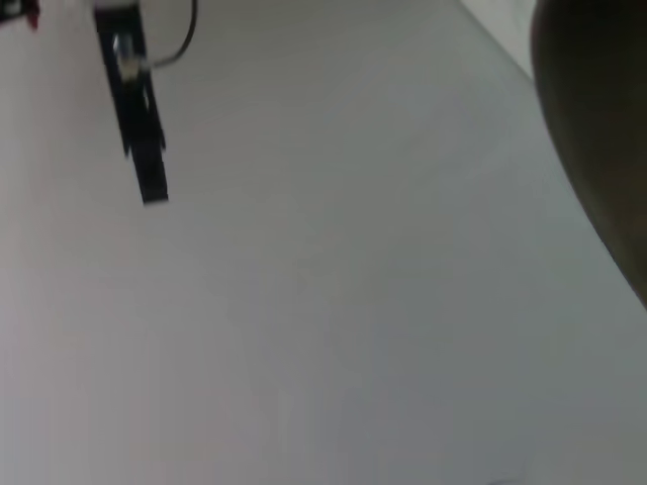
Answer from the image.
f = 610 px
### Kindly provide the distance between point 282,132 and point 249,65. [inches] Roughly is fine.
2 in

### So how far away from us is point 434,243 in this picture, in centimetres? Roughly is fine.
39 cm

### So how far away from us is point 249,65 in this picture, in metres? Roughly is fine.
0.41 m

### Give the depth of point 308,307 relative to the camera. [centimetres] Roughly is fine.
38 cm

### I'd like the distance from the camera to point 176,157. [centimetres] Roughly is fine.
40 cm

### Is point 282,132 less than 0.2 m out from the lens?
no

